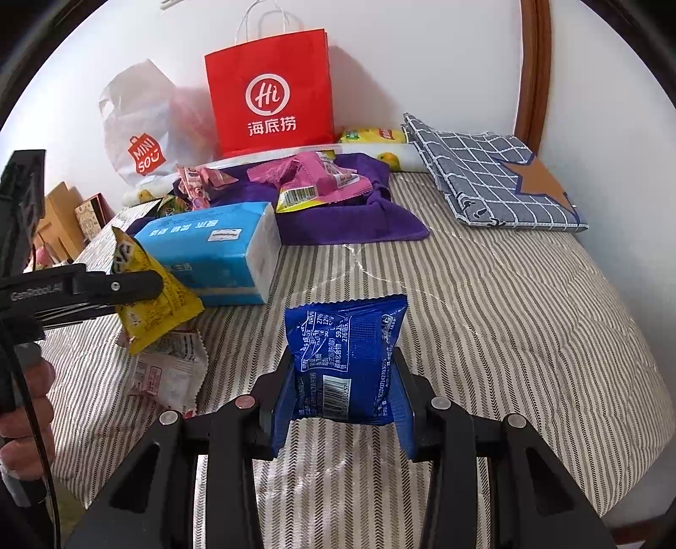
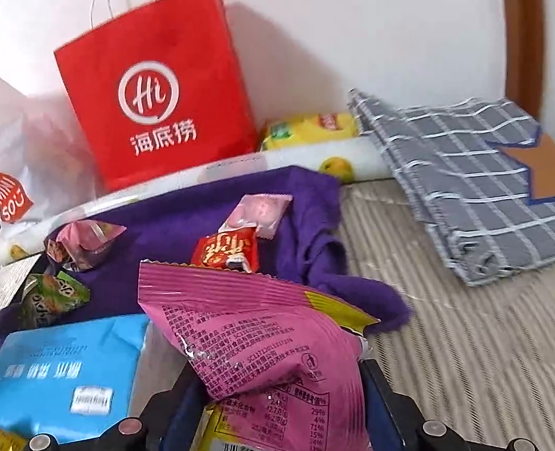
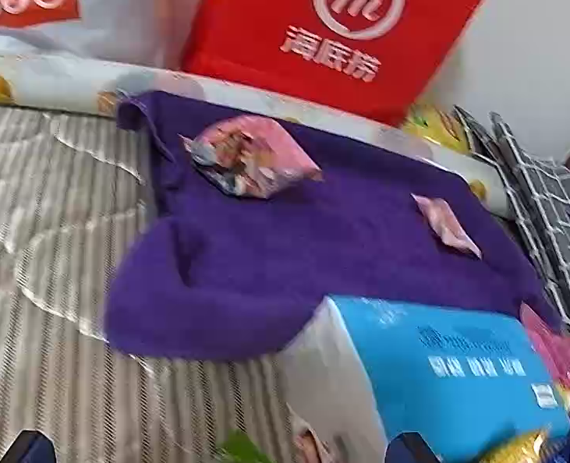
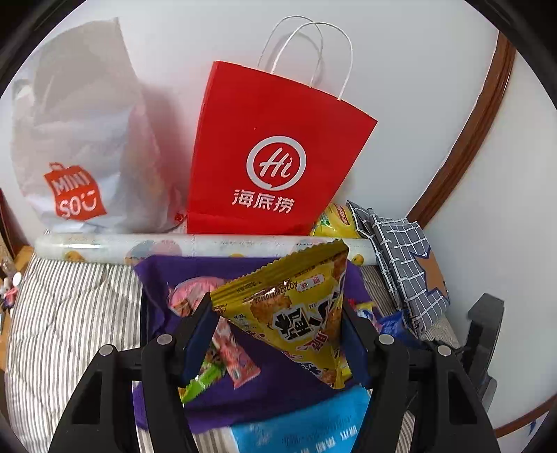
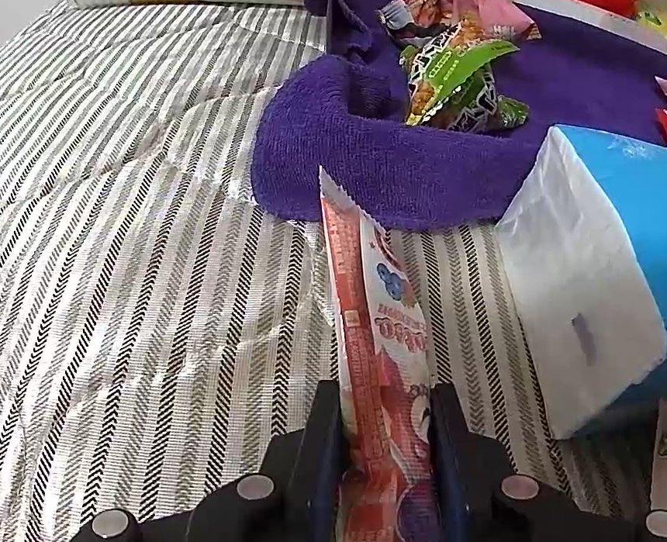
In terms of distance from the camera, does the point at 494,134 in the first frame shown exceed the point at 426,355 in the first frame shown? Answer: yes
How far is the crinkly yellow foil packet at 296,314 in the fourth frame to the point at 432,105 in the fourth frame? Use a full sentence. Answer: The actual distance between the crinkly yellow foil packet at 296,314 in the fourth frame and the point at 432,105 in the fourth frame is close to 22.6 inches.
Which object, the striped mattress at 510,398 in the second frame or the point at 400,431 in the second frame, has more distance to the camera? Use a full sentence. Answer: Looking at the striped mattress at 510,398 in the second frame and the point at 400,431 in the second frame, the one further back is the striped mattress at 510,398 in the second frame.
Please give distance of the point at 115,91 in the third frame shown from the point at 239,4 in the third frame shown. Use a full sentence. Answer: distance from the point at 115,91 in the third frame shown to the point at 239,4 in the third frame shown is roughly 5.4 inches
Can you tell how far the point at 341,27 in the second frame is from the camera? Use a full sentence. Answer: The point at 341,27 in the second frame is at a depth of 16.1 inches.
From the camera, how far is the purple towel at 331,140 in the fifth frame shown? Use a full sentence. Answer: From the look of it, the purple towel at 331,140 in the fifth frame shown is 6.0 inches from the camera.
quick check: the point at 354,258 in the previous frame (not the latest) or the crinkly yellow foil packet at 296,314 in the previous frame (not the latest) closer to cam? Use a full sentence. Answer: Depth-wise, of the point at 354,258 in the previous frame (not the latest) and the crinkly yellow foil packet at 296,314 in the previous frame (not the latest), the nearer is the crinkly yellow foil packet at 296,314 in the previous frame (not the latest).
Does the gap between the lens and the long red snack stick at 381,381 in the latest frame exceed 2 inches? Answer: yes
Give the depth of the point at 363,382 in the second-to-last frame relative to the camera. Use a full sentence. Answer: The estimated depth of the point at 363,382 in the second-to-last frame from the camera is 2.5 inches.
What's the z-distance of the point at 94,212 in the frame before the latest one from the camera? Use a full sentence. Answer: From where the picture was taken, the point at 94,212 in the frame before the latest one is about 8.0 inches away.
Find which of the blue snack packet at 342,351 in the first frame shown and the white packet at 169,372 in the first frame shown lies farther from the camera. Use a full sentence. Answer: Measured from the camera, the farther of the blue snack packet at 342,351 in the first frame shown and the white packet at 169,372 in the first frame shown is the white packet.
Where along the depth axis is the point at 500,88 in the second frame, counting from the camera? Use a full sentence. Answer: The point at 500,88 in the second frame sits 17.3 inches from the camera.
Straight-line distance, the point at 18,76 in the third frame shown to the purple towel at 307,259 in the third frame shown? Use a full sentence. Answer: Measured point to point, the point at 18,76 in the third frame shown and the purple towel at 307,259 in the third frame shown are 9.8 inches apart.
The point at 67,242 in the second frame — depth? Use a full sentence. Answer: The scene depth at the point at 67,242 in the second frame is 11.6 inches.
